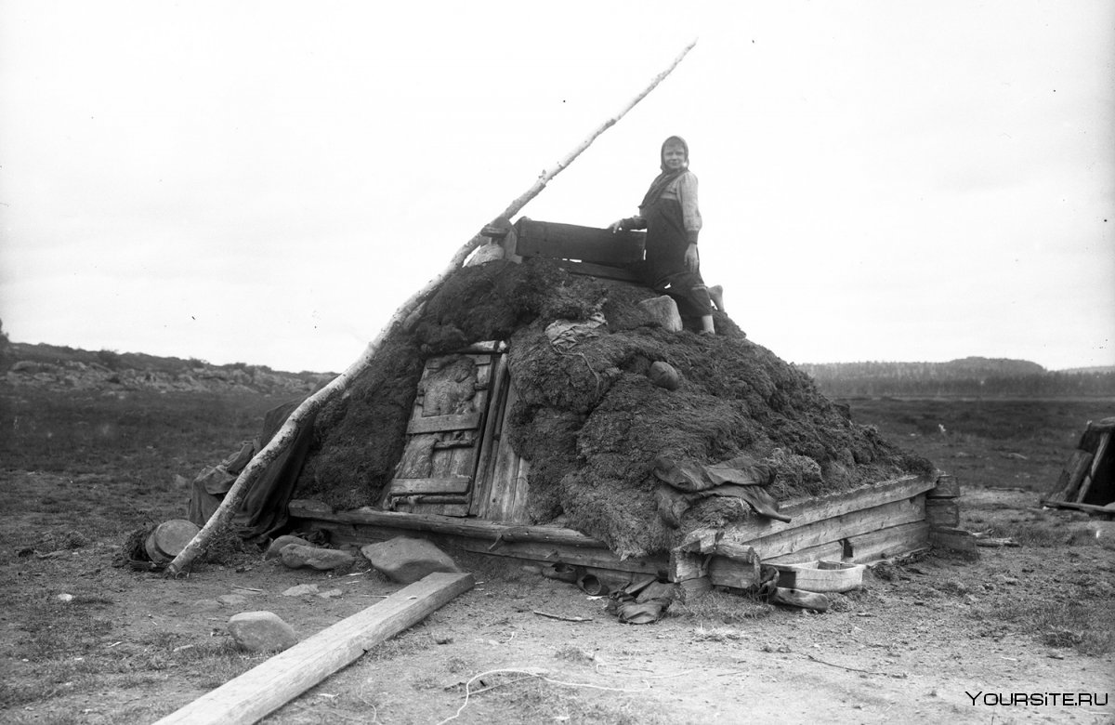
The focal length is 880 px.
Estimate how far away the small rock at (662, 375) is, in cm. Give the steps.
Edge pixels: (648, 375), (680, 376)
Real size ~ 29.0 cm
Size in the image = sqrt((680 - 648)**2 + (376 - 375)**2) = 32 px
Depth = focal length * real size / size in the image = 880 * 29.0 / 32 = 797.5 cm
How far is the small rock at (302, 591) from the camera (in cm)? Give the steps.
Edge pixels: (281, 593), (318, 588)
Real size ~ 31.4 cm
Size in the image = sqrt((318 - 281)**2 + (593 - 588)**2) = 37 px
Depth = focal length * real size / size in the image = 880 * 31.4 / 37 = 746.8 cm
